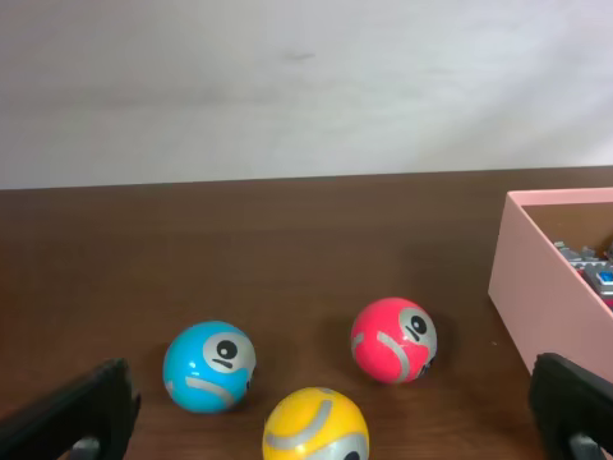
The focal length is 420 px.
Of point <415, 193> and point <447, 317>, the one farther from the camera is point <415, 193>.
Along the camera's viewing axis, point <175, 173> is 0.64 m out.
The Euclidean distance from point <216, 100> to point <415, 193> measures 0.30 m.
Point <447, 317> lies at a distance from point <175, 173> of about 0.46 m.
